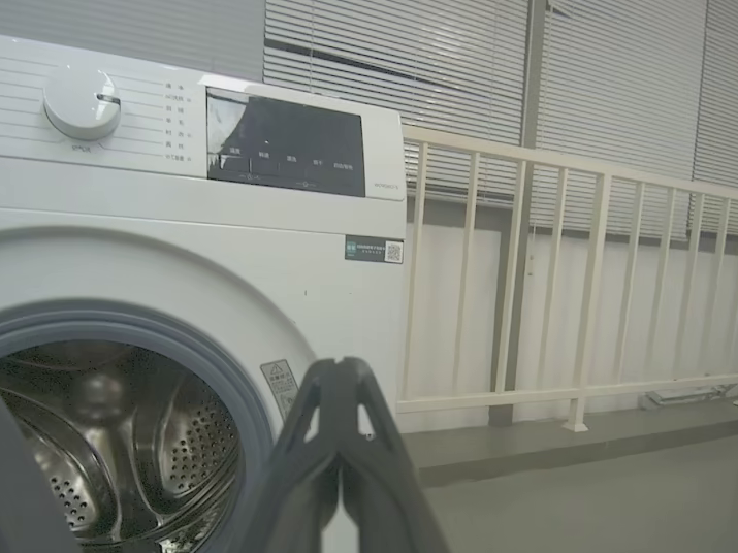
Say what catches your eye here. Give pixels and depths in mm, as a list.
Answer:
- white railing (600, 283): 1562 mm
- machine (157, 231): 402 mm

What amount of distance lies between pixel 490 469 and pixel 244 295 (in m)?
1.207

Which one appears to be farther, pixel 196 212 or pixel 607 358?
pixel 607 358

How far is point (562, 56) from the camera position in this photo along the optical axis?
1.495 m

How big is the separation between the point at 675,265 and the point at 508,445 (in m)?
0.827

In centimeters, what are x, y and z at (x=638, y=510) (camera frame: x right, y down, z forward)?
(69.1, 60.1, 132.3)

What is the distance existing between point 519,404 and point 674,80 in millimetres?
1163

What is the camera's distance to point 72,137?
1.219 feet

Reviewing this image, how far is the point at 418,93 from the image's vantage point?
1324 millimetres

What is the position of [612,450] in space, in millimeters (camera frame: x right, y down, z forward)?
(728, 522, 1551)

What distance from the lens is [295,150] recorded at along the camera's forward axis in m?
0.450

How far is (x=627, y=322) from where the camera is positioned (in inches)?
65.06

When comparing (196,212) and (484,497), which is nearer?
(196,212)

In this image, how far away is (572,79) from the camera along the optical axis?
1.518 meters

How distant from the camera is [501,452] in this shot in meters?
1.469

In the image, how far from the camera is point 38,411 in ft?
2.156

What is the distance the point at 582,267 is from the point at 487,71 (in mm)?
635

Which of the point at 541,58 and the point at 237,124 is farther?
the point at 541,58
